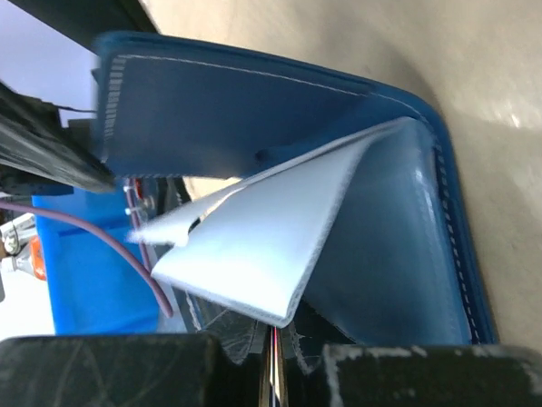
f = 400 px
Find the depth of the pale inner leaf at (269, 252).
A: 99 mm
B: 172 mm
A: 99 mm
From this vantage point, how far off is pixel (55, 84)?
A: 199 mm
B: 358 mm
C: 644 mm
C: 644 mm
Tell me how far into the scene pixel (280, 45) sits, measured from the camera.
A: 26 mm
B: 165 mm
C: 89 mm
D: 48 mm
B: 165 mm
